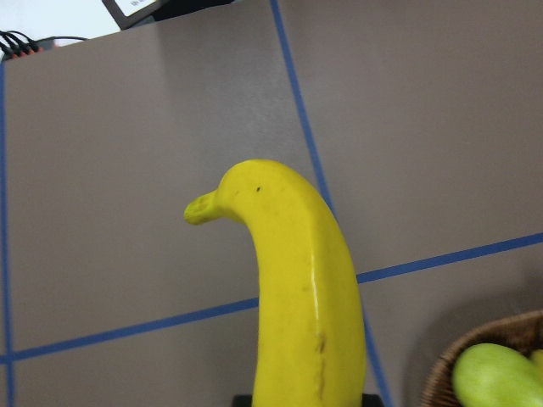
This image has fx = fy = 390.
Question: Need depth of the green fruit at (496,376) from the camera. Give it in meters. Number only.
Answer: 0.330

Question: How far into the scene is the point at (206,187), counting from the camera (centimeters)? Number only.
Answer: 49.1

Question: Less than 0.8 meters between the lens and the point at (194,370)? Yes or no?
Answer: Yes

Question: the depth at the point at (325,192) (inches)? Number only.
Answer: 16.9

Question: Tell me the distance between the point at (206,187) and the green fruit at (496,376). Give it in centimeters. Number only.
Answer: 35.8

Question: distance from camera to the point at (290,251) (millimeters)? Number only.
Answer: 105

